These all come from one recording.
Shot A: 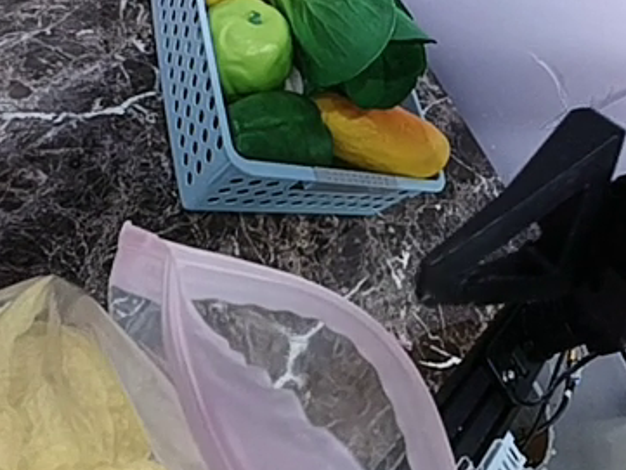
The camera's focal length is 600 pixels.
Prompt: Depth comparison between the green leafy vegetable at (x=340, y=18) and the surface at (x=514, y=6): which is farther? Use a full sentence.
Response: Of the pair the green leafy vegetable at (x=340, y=18) and the surface at (x=514, y=6), the one farther out is the surface at (x=514, y=6).

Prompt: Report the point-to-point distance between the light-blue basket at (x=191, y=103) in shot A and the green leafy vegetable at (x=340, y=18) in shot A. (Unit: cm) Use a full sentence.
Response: The Euclidean distance from the light-blue basket at (x=191, y=103) in shot A to the green leafy vegetable at (x=340, y=18) in shot A measures 11.6 cm.

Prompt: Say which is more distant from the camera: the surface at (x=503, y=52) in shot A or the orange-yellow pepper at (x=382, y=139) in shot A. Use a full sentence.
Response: Out of the surface at (x=503, y=52) in shot A and the orange-yellow pepper at (x=382, y=139) in shot A, the one further from the camera is the surface at (x=503, y=52) in shot A.

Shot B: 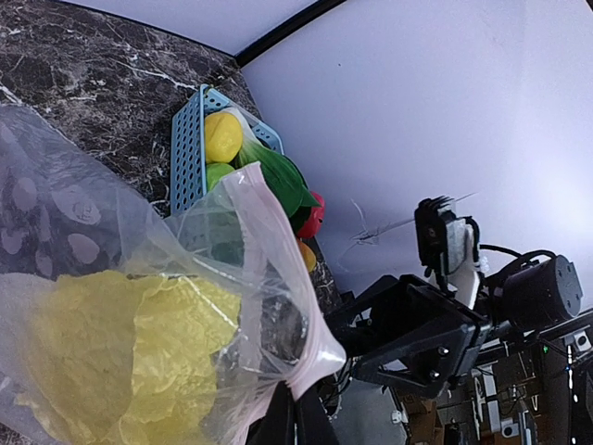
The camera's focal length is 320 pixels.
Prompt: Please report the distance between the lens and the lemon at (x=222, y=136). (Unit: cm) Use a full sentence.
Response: The lemon at (x=222, y=136) lies at roughly 40.8 cm from the camera.

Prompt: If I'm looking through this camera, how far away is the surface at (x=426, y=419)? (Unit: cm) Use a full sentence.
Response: From the viewpoint of this photo, the surface at (x=426, y=419) is 267.4 cm away.

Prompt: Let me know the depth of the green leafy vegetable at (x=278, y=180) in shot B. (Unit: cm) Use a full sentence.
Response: The distance from the camera to the green leafy vegetable at (x=278, y=180) in shot B is 41.4 cm.

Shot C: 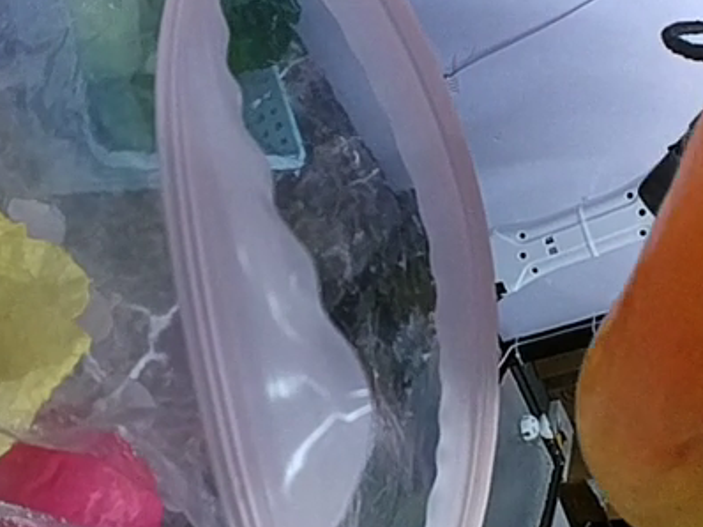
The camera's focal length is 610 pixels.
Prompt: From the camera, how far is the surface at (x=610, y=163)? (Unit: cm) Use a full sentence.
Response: Along the camera's viewing axis, the surface at (x=610, y=163) is 72.8 cm out.

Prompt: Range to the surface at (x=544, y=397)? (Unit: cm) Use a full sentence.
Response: Relative to the camera, the surface at (x=544, y=397) sits at a depth of 100.1 cm.

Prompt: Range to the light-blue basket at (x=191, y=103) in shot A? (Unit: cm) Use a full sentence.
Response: The range from the camera to the light-blue basket at (x=191, y=103) in shot A is 39.7 cm.

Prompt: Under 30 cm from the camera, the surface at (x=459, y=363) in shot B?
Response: Yep

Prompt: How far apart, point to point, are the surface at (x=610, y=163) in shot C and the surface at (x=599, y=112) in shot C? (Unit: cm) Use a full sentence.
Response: The Euclidean distance from the surface at (x=610, y=163) in shot C to the surface at (x=599, y=112) in shot C measures 6.9 cm.

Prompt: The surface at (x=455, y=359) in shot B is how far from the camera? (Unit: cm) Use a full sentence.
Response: Relative to the camera, the surface at (x=455, y=359) in shot B sits at a depth of 18.4 cm.

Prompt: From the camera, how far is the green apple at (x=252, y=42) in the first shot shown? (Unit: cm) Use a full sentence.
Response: The picture puts the green apple at (x=252, y=42) in the first shot shown at a depth of 39.0 cm.

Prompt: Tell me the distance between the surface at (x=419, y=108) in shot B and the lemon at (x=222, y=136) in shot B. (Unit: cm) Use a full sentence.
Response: Going straight from the surface at (x=419, y=108) in shot B to the lemon at (x=222, y=136) in shot B covers 50.0 cm.

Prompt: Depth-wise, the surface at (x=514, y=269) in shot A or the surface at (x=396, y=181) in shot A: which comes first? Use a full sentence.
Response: Comparing the surface at (x=514, y=269) in shot A with the surface at (x=396, y=181) in shot A, the nearer to the camera is the surface at (x=514, y=269) in shot A.

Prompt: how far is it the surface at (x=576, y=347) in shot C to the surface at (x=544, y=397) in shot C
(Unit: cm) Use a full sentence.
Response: The surface at (x=576, y=347) in shot C and the surface at (x=544, y=397) in shot C are 17.9 cm apart.

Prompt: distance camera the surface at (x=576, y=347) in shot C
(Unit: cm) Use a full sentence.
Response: The picture puts the surface at (x=576, y=347) in shot C at a depth of 85.6 cm.

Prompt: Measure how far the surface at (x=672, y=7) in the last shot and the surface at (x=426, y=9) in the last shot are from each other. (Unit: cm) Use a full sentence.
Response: In the real scene, the surface at (x=672, y=7) in the last shot and the surface at (x=426, y=9) in the last shot are separated by 30.7 cm, point to point.

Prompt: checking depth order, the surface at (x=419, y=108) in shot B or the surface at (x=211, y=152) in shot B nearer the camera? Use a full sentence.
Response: The nearer to the camera, of the surface at (x=419, y=108) in shot B and the surface at (x=211, y=152) in shot B, is the surface at (x=211, y=152) in shot B.

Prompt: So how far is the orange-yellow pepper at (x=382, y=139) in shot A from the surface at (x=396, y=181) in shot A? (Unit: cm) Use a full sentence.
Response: The estimated distance from the surface at (x=396, y=181) in shot A to the orange-yellow pepper at (x=382, y=139) in shot A is 3.3 cm.

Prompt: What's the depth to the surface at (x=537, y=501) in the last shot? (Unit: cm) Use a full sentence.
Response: The range from the camera to the surface at (x=537, y=501) in the last shot is 88.7 cm.

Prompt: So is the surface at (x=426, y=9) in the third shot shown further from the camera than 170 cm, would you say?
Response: Nope

